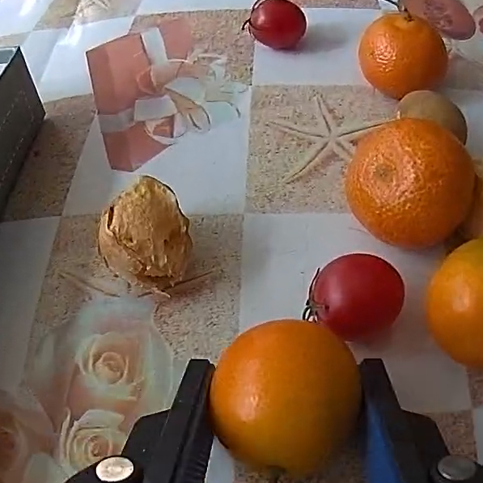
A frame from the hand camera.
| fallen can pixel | not in this picture |
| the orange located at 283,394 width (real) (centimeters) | 3.4 |
